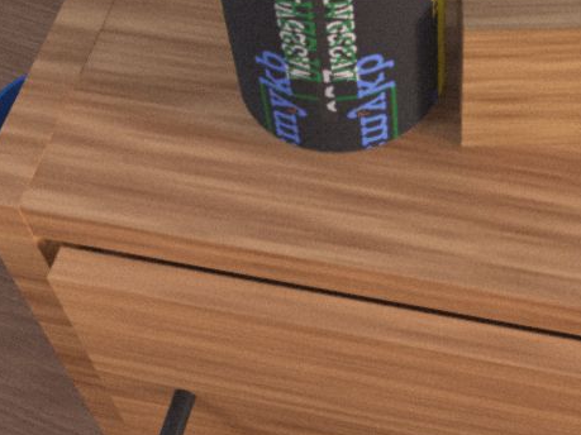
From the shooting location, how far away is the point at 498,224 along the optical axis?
1.177 ft

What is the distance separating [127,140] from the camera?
0.39 m

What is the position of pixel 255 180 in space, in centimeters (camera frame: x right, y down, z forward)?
(-1.1, -1.1, 37.6)

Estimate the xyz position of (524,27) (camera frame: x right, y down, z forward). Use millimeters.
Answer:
(63, -52, 329)

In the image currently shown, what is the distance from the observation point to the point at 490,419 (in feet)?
1.28

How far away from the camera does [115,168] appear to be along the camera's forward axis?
384 mm

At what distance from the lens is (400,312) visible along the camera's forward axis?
368mm

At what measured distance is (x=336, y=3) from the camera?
1.040ft

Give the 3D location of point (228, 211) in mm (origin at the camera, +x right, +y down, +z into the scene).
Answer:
(-18, -2, 371)

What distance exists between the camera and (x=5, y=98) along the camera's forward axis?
2.477 ft

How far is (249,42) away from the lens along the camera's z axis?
0.34 metres

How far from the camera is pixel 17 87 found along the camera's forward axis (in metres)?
0.76
